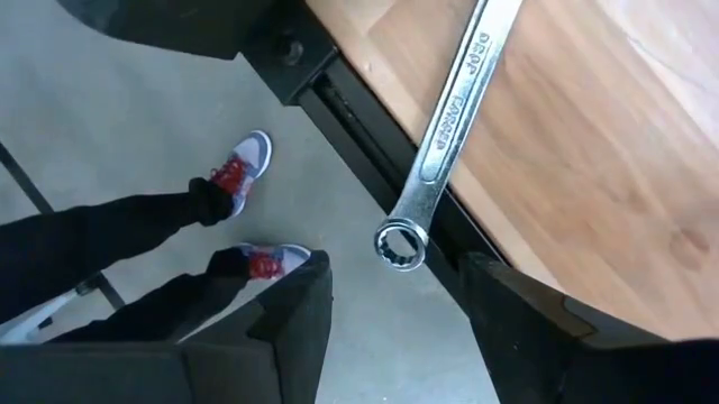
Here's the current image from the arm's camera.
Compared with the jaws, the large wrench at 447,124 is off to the right.
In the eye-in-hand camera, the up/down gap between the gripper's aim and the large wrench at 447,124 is 42 mm up.
